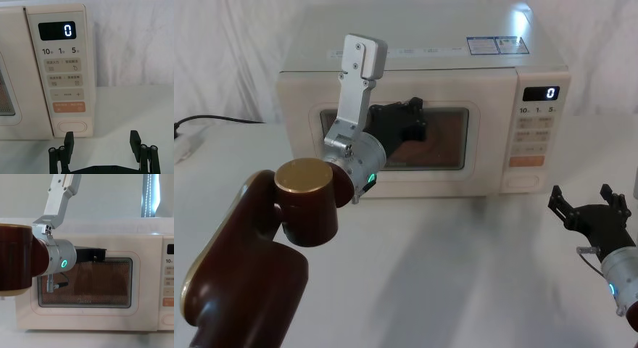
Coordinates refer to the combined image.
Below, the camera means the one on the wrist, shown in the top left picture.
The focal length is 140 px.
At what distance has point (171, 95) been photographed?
436 millimetres

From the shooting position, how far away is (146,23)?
0.495 meters

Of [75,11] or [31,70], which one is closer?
[75,11]

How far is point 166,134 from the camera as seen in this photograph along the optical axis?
298 mm

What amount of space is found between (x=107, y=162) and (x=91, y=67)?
0.562 feet

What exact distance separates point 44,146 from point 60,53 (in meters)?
0.193

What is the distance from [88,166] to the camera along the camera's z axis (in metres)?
0.249

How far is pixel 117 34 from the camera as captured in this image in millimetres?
517

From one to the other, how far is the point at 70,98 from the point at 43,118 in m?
0.072

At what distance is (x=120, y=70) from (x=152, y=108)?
23.3 centimetres

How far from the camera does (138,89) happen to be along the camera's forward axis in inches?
19.38

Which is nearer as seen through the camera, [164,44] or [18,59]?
[18,59]

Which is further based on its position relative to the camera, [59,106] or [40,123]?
[40,123]

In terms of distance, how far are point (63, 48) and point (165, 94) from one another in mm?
377

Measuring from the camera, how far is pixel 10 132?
12.01 inches

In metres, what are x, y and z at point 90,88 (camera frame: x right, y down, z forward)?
(0.006, 0.002, 0.246)

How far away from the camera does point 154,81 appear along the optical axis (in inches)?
23.29

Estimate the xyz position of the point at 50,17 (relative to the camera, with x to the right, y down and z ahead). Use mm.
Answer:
(-49, -95, 197)

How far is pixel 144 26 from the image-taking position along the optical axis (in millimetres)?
500

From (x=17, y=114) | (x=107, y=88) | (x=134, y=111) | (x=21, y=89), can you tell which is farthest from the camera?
(x=107, y=88)

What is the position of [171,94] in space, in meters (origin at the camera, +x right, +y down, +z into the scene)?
(0.274, 0.023, 0.447)

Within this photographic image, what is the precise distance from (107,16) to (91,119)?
38.4cm

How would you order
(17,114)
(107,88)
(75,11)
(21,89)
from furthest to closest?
(107,88)
(17,114)
(21,89)
(75,11)
